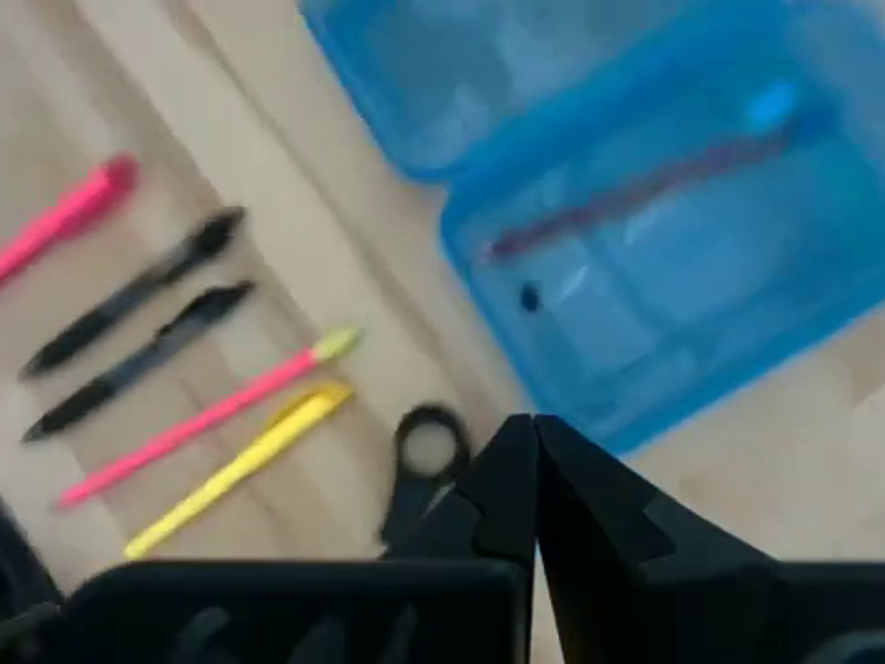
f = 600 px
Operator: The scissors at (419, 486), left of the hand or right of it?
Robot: left
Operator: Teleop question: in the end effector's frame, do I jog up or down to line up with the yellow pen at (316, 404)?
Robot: down
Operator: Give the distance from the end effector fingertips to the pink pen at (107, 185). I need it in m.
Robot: roughly 0.285 metres
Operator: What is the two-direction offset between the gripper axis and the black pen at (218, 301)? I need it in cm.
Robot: left 13.5 centimetres; down 3.2 centimetres
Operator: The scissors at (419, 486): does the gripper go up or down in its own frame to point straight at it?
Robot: down
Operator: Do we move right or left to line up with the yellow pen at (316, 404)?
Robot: left
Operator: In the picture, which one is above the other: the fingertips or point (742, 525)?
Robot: the fingertips
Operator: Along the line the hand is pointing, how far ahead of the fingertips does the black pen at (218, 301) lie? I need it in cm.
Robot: roughly 18.2 centimetres
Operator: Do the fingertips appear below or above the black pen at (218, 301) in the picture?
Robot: below
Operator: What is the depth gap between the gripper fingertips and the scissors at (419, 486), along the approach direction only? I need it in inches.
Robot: roughly 5.6 inches
